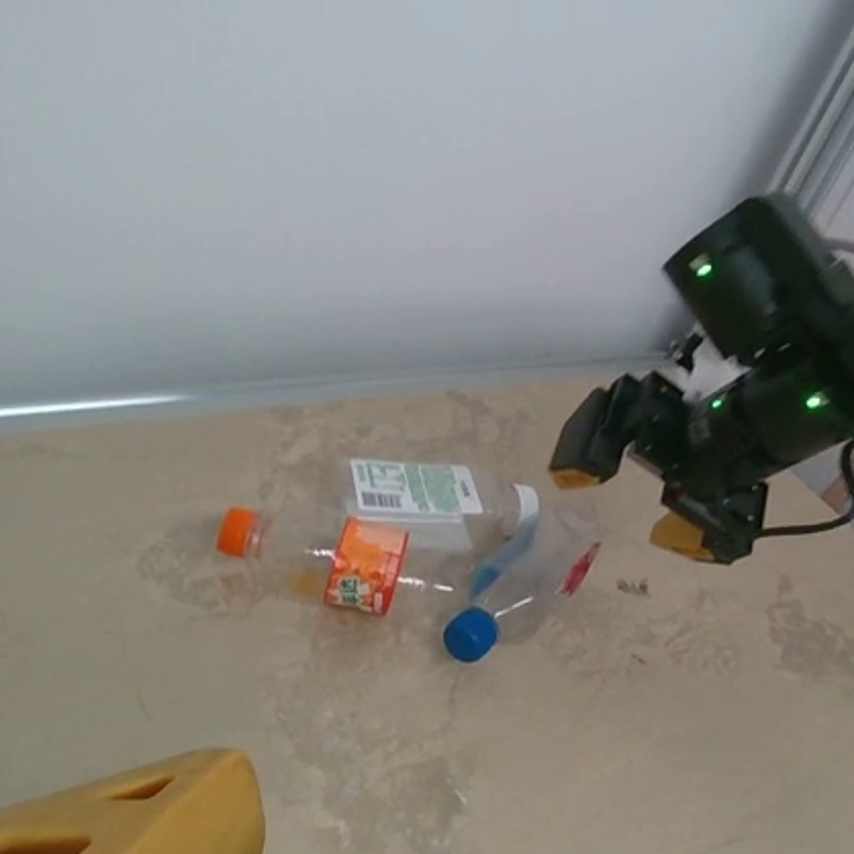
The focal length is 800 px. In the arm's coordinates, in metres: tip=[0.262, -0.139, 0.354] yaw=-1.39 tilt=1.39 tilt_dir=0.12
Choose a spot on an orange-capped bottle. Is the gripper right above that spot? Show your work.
Orange-capped bottle: at (342, 562)
Going straight down, the gripper lands: below the picture
Gap right in the picture ≈ -0.040 m
Gap up in the picture ≈ 0.311 m
Picture right, in the arm's axes = (cos(yaw), sin(yaw)) = (cos(-1.39), sin(-1.39)) = (0.180, -0.984)
Picture up, in the arm's axes = (-sin(yaw), cos(yaw)) = (0.984, 0.180)
Move = gap right * picture right + gap up * picture up = -0.040 * (0.180, -0.984) + 0.311 * (0.984, 0.180) = (0.299, 0.095) m
New position = tip + move = (0.262, -0.139) + (0.299, 0.095) = (0.561, -0.044) m
Length of the move = sqrt(0.299^2 + 0.095^2) = 0.314 m
Lined up (within 0.02 m)? 0.314 >= 0.02, so no
